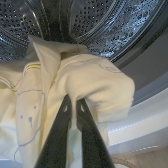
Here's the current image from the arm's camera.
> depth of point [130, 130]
around 18.9 cm
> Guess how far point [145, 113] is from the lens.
around 16.3 cm
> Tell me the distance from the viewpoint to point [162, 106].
around 15.6 cm
